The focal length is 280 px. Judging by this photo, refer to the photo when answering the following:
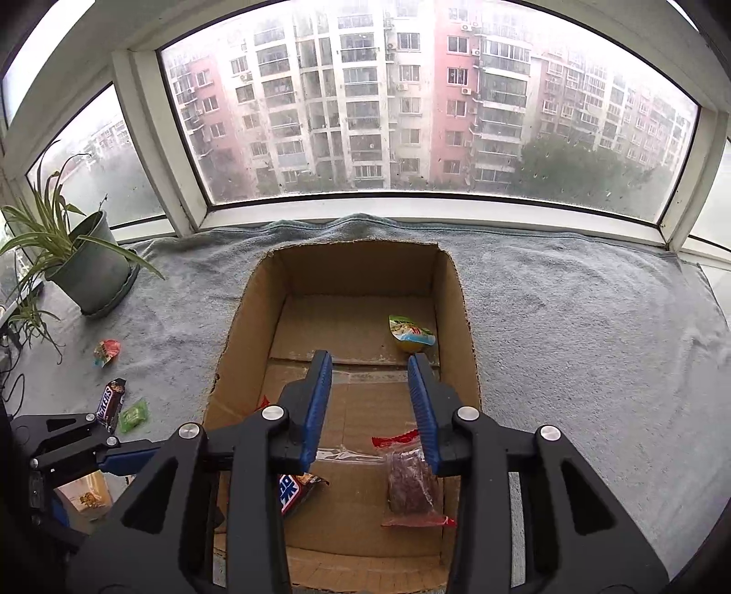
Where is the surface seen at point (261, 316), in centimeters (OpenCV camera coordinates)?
(-9.5, 2.5, 23.9)

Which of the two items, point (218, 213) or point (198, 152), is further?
point (218, 213)

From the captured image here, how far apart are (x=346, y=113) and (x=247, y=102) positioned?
131 mm

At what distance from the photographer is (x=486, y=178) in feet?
1.117

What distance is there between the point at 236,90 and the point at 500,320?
410 millimetres

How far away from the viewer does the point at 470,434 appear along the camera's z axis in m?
0.069

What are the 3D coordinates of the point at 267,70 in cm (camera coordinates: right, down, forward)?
(-11.9, -26.1, 24.5)

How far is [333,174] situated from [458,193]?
17.4cm

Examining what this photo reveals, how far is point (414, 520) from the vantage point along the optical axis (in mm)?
127

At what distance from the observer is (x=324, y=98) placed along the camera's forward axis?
27.8 centimetres

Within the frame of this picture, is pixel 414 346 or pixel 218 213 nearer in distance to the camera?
pixel 414 346

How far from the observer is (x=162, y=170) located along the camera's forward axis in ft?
0.973

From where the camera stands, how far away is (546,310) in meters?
0.260

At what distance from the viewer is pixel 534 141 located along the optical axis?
28.5 cm

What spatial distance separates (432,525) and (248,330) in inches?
7.80

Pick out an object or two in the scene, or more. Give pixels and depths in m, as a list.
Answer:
- yellow jelly cup [411, 336]: 0.228 m

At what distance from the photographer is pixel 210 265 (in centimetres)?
34.1

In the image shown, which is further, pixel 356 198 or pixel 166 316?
pixel 356 198
